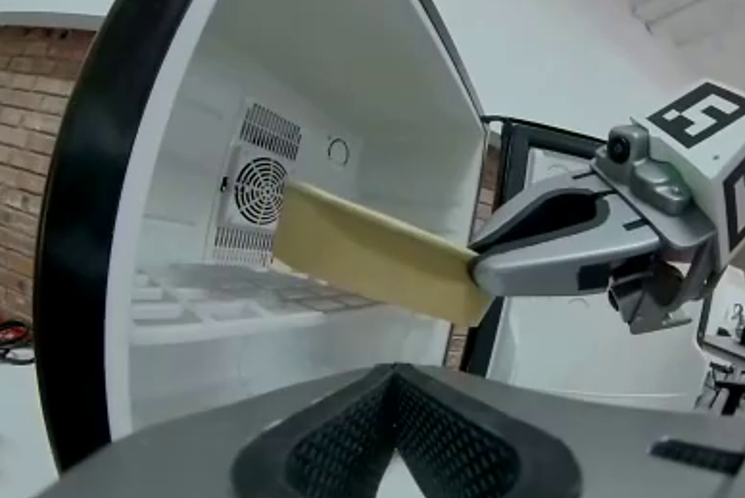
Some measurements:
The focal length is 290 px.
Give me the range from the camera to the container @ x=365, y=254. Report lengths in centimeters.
16.1 cm
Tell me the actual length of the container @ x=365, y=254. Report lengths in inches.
5.3 in
